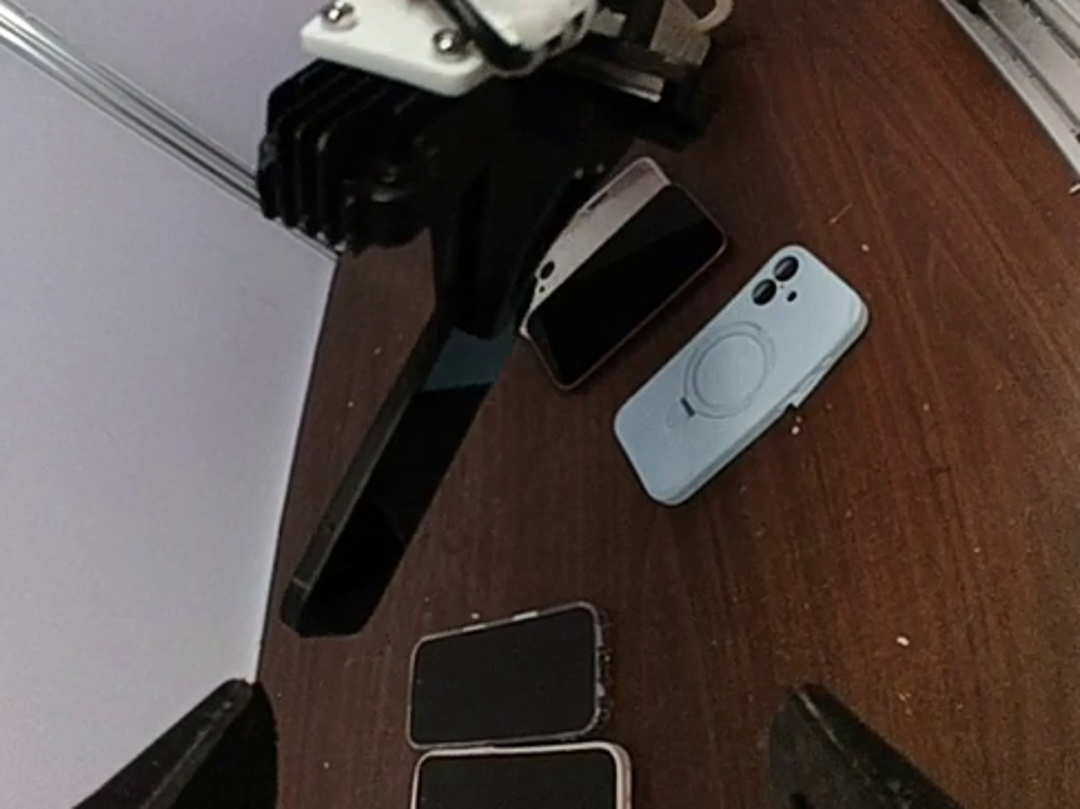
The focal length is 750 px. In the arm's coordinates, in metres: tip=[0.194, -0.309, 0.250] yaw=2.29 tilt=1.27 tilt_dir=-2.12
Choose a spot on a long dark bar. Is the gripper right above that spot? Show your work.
Long dark bar: pixel (400, 466)
Spot straight below the gripper: (952, 780)
Gap right in the picture ≈ -0.072 m
Gap up in the picture ≈ 0.087 m
Picture right, in the arm's axes = (cos(yaw), sin(yaw)) = (cos(2.29), sin(2.29)) = (-0.659, 0.752)
Picture up, in the arm's axes = (-sin(yaw), cos(yaw)) = (-0.752, -0.659)
Move = gap right * picture right + gap up * picture up = -0.072 * (-0.659, 0.752) + 0.087 * (-0.752, -0.659) = (-0.018, -0.111) m
Target = tip + move = (0.194, -0.309) + (-0.018, -0.111) = (0.176, -0.420) m
Distance to move = sqrt((-0.018)^2 + (-0.111)^2) = 0.112 m
Lined up (within 0.02 m)? 0.112 >= 0.02, so no
